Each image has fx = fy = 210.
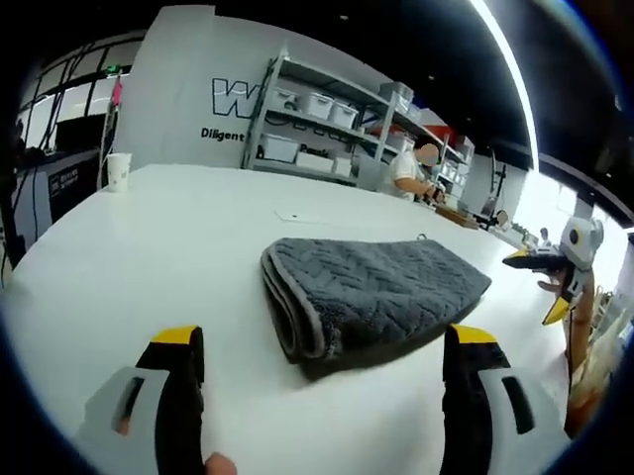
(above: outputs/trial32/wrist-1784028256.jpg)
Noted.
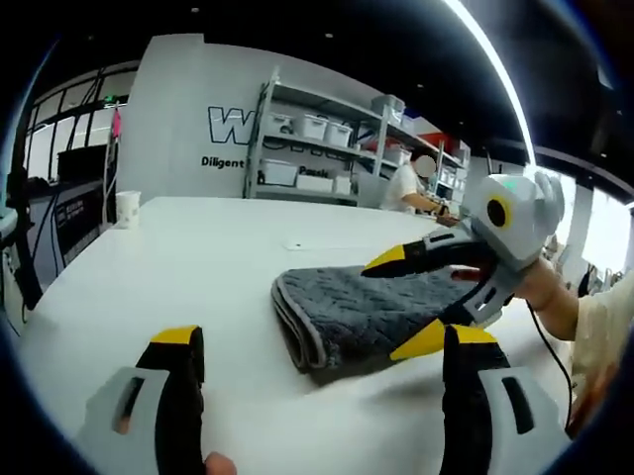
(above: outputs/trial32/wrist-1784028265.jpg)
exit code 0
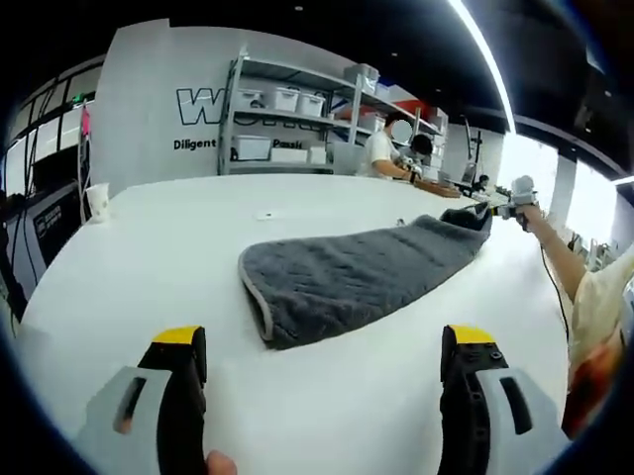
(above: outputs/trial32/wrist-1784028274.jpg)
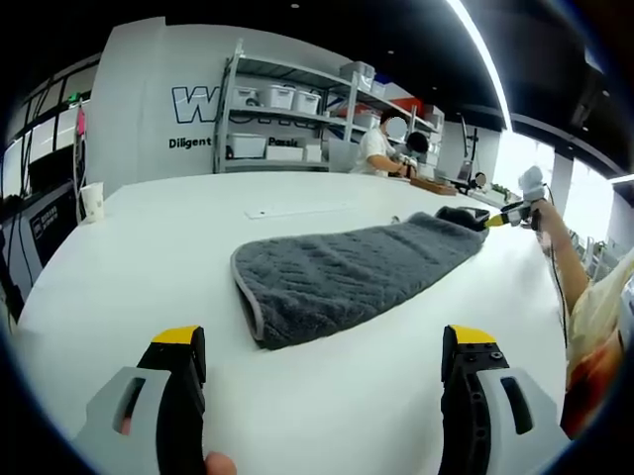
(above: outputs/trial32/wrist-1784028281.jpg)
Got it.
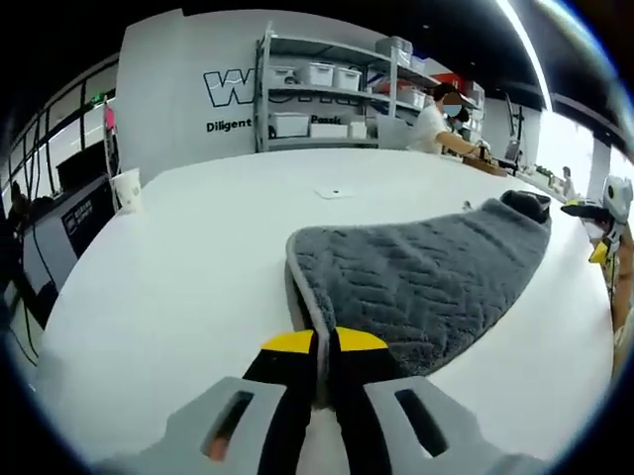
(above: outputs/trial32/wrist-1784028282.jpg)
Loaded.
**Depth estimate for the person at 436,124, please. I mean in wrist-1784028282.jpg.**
Looks like 113.4 centimeters.

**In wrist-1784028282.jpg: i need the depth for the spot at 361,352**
8.1 centimeters.

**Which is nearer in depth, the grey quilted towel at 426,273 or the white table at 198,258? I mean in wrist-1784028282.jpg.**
The grey quilted towel is closer to the camera.

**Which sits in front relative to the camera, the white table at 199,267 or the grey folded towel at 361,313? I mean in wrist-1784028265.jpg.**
The closer one is the grey folded towel.

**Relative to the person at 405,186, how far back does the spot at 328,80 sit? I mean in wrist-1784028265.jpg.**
About 97.7 centimeters further away.

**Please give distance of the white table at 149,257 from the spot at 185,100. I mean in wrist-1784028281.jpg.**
Around 250.8 centimeters, point to point.

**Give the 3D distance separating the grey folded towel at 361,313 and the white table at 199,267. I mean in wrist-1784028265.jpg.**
approx 25.2 centimeters

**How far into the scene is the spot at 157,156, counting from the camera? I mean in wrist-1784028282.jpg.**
About 168.2 centimeters from the camera.

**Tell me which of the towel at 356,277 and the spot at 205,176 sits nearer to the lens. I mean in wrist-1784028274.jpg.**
It's the towel at 356,277.

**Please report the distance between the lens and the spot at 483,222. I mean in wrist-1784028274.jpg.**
Maybe 43.9 centimeters.

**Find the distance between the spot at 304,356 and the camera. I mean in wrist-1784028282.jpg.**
Around 8.0 centimeters.

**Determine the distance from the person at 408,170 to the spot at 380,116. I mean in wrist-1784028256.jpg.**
The distance is about 208.8 centimeters.

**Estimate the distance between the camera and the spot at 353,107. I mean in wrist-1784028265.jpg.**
Around 218.9 centimeters.

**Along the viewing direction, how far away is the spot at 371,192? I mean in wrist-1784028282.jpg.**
Roughly 39.0 centimeters from the viewpoint.

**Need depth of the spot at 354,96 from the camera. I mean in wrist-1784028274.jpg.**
That's 222.5 centimeters.

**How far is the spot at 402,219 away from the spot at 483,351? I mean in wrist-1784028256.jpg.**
I'd say 69.7 centimeters.

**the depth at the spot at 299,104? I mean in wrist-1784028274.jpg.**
That's 193.4 centimeters.

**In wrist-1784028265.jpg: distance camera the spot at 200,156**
The camera is 206.1 centimeters from the spot at 200,156.

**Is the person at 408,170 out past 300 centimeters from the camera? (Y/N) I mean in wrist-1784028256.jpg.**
N

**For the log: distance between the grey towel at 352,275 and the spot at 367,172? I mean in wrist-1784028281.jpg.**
Just about 143.2 centimeters.

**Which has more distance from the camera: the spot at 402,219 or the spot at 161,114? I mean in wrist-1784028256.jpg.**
The spot at 161,114 is further away.

